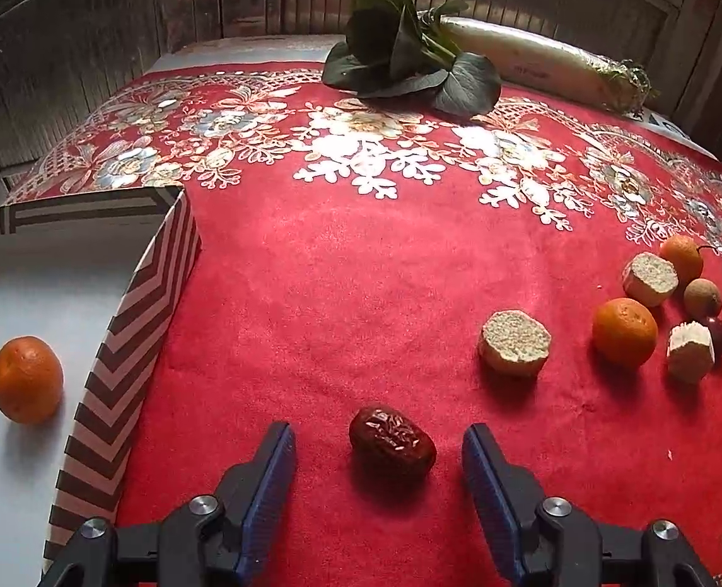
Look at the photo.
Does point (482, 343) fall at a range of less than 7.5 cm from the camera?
No
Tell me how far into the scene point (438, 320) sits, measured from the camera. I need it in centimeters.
15.8
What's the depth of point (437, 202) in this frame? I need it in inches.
8.3
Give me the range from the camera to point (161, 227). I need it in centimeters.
13.3
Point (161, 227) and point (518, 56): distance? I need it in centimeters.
40.3
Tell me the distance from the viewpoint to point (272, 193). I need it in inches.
8.1
